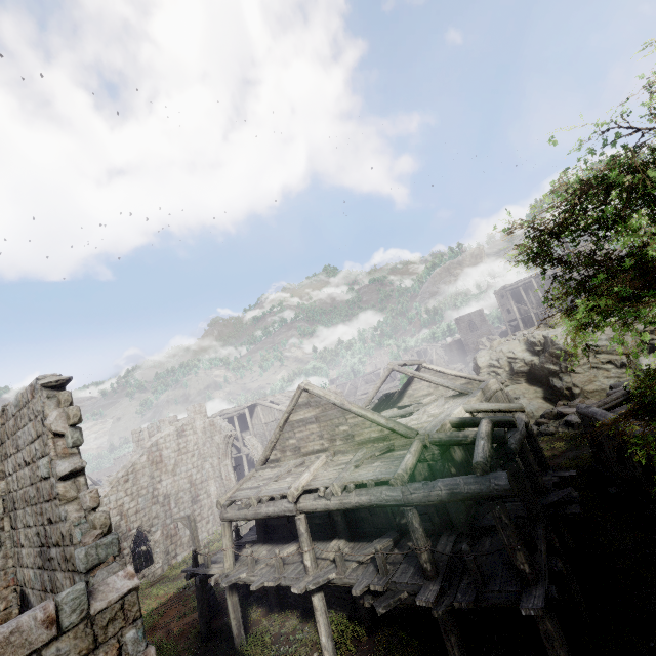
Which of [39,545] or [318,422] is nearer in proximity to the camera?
[39,545]

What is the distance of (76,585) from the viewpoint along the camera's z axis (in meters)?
4.68

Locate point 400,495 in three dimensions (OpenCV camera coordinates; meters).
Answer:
(2.08, 4.83, 9.45)

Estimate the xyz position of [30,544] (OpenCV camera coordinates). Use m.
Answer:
(-6.44, 4.69, 7.10)

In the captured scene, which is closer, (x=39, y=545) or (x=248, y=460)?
(x=39, y=545)

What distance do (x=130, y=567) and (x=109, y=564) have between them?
16.9 inches

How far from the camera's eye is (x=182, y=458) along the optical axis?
28781mm

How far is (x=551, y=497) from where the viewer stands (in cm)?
1035

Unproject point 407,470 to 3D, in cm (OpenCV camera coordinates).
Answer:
(238, 429, 984)

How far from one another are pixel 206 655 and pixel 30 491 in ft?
37.9

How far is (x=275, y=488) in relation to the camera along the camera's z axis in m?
12.8

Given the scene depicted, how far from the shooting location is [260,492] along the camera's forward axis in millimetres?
13047

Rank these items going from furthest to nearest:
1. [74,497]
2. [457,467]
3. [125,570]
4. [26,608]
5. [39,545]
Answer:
[457,467] > [26,608] > [39,545] > [74,497] > [125,570]

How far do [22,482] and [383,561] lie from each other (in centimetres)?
950

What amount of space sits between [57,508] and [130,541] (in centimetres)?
2315

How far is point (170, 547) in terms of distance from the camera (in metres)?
25.5

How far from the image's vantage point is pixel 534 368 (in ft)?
94.6

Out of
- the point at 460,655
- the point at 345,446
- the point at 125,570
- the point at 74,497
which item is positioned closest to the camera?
the point at 125,570

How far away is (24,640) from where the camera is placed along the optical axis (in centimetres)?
412

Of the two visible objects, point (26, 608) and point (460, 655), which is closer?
point (26, 608)

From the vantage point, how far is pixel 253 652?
39.8 ft

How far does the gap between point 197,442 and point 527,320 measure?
53.3 metres

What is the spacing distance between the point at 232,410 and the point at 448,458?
34994mm
